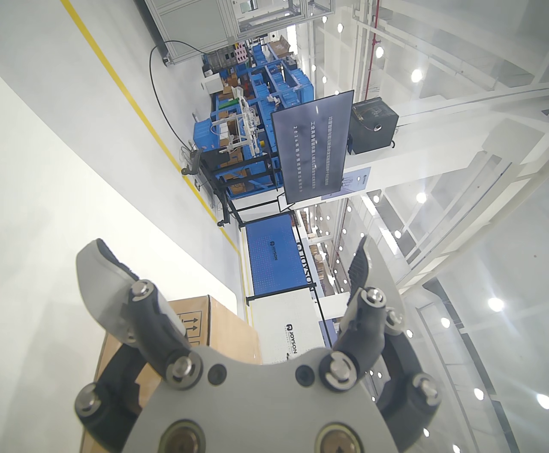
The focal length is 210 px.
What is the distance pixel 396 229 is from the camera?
17.711ft

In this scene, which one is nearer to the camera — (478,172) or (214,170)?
(214,170)

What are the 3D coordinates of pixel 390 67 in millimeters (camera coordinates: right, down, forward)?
(2741, -3478, 4141)

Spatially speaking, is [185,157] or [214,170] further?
[214,170]

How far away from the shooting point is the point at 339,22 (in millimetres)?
4259

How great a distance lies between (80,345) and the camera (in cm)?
25.0

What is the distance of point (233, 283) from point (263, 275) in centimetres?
67.9

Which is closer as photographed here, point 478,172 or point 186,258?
point 186,258

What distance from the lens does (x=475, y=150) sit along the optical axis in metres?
3.297

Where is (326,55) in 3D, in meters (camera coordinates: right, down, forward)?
(1.583, -4.306, 4.852)

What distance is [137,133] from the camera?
1.506 metres

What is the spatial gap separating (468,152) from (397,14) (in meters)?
3.096

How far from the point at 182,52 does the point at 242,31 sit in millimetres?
744

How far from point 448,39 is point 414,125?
5.524 ft

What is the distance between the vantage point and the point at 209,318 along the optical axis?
26.9cm

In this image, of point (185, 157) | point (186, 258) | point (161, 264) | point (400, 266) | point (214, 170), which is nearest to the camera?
point (161, 264)

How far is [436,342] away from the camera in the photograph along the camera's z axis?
4.513 metres

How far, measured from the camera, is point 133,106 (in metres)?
1.530

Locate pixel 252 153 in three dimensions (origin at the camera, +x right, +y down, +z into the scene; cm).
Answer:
(-12.9, -102.5, 274.0)

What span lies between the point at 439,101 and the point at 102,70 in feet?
16.459

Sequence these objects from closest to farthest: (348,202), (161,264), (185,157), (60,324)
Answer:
(60,324) < (161,264) < (185,157) < (348,202)

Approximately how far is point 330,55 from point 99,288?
6.598 metres

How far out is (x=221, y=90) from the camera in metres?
4.335
